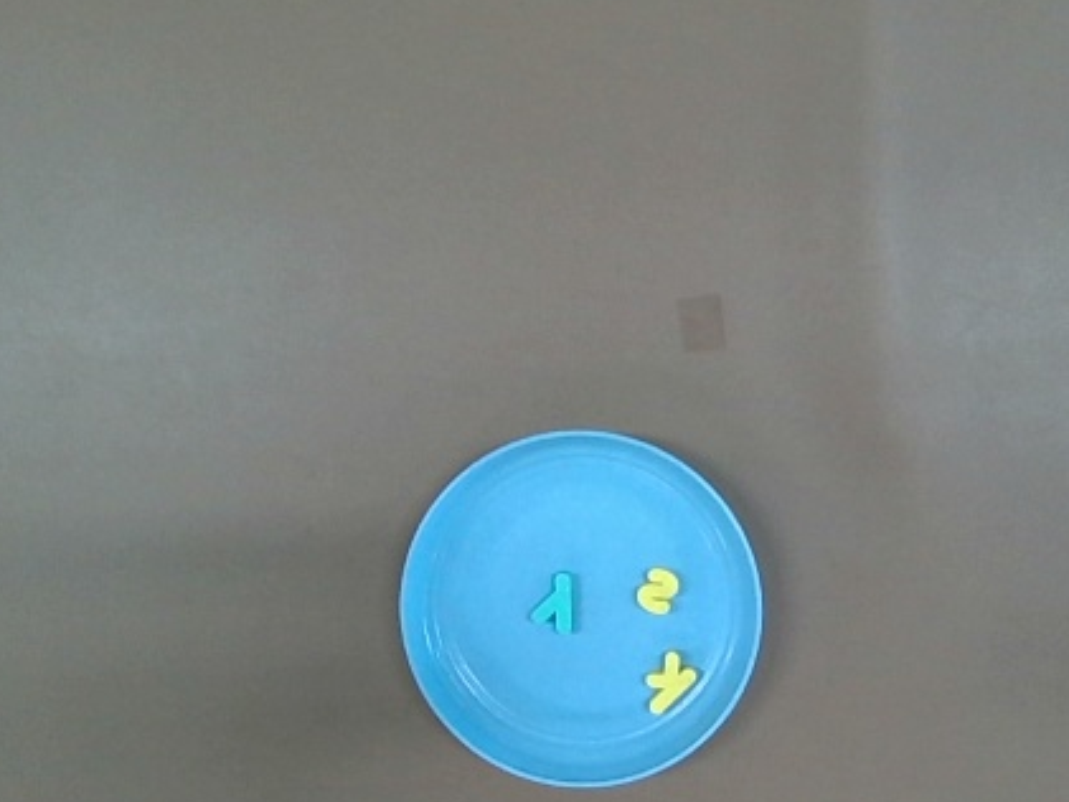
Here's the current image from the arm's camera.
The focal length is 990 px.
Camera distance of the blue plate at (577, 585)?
around 55.4 cm
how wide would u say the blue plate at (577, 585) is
around 19.7 cm
